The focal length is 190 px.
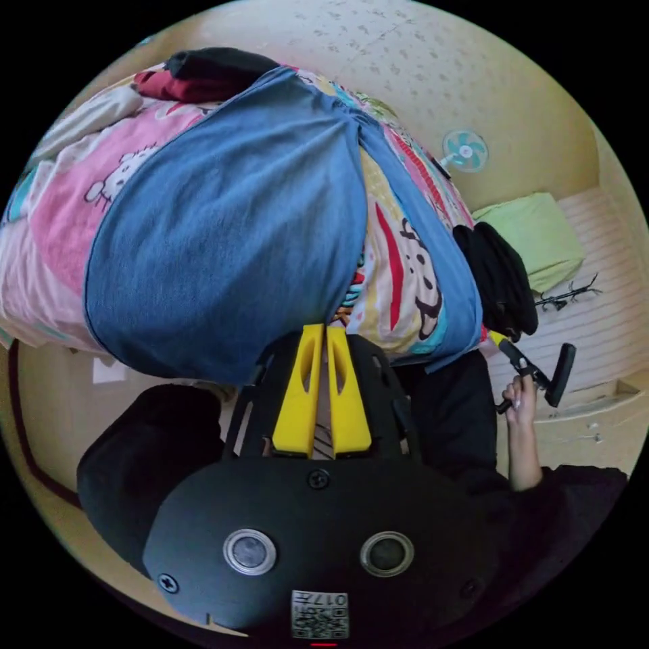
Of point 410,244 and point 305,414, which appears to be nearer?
point 305,414

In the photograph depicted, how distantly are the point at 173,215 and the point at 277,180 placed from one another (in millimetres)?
82

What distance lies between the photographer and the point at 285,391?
79mm

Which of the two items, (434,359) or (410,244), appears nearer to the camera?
(410,244)

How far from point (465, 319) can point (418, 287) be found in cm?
16.5

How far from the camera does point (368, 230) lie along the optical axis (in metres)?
0.167

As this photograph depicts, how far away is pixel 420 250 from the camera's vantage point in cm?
23.2

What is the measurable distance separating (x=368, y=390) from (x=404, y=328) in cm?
13.9

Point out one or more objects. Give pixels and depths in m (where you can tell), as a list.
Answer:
- green cushion (533, 229)
- blue jeans (224, 224): 0.094 m

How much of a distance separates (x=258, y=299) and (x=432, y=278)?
22.2 centimetres

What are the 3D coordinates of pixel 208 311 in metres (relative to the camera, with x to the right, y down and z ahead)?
(-0.068, -0.011, 0.096)

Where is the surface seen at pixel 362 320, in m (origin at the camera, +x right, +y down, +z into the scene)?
(0.030, -0.009, 0.166)

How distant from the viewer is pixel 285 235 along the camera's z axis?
0.117 m

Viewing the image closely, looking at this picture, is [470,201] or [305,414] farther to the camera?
[470,201]

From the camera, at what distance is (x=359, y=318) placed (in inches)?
6.47

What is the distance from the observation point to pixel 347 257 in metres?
0.144

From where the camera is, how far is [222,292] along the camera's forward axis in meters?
0.098

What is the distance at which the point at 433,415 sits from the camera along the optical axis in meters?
0.372
